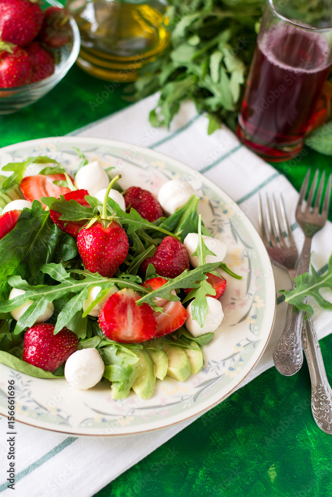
is the whole strawberry at (103, 242) over 0.7 inches wide
[a] No
[b] Yes
Answer: b
Could you tell me how long the halved strawberry at (168, 308) is in the real world?
[a] 2.5 inches
[b] 0.9 inches
[c] 1.5 inches
[d] 0.6 inches
Answer: c
Bigger object, the mini mozzarella ball at (27, 305) or the whole strawberry at (103, 242)? answer pls
[a] the whole strawberry
[b] the mini mozzarella ball
Answer: a
From this vantage point, how far off is the avocado slice at (144, 376)?
[a] 8.4 inches
[b] 17.3 inches
[c] 4.1 inches
Answer: b
